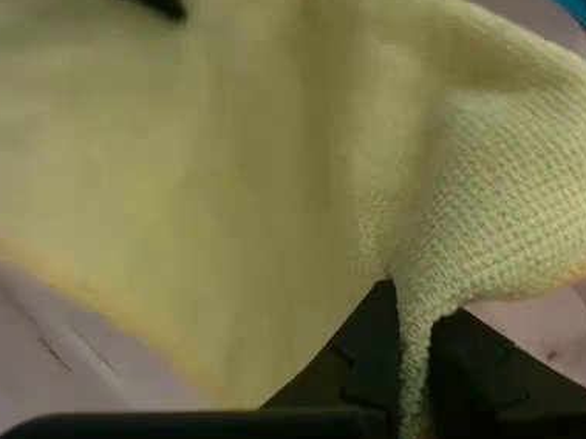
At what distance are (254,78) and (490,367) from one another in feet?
0.451

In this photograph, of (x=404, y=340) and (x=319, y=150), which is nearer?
(x=404, y=340)

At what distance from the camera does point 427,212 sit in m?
0.095

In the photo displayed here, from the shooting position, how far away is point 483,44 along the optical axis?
0.107m

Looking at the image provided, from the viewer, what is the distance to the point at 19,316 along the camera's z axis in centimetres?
20.1

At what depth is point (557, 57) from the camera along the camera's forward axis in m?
0.095

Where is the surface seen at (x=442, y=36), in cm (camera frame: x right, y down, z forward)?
(3.6, -4.4, 11.7)

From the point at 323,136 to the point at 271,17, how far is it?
0.044 m

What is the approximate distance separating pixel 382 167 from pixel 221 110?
0.078m

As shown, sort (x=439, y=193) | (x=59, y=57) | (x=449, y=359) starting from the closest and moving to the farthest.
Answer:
(x=449, y=359)
(x=439, y=193)
(x=59, y=57)

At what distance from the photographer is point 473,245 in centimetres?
8.7

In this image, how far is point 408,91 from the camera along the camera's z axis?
0.125 metres

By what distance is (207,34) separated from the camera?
0.583ft

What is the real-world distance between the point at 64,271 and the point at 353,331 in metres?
0.148

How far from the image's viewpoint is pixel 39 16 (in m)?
0.180

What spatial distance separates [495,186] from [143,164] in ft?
0.440

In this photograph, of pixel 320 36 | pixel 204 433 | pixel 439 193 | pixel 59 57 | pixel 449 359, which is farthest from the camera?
pixel 59 57

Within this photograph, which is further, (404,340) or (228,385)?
(228,385)

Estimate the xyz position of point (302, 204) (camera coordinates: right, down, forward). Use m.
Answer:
(0.004, -0.005, 0.180)

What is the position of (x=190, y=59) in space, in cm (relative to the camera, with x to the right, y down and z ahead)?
(-3.4, -5.5, 18.0)

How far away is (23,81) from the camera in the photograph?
185mm

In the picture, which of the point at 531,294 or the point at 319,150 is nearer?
the point at 531,294

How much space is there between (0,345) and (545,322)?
209 mm
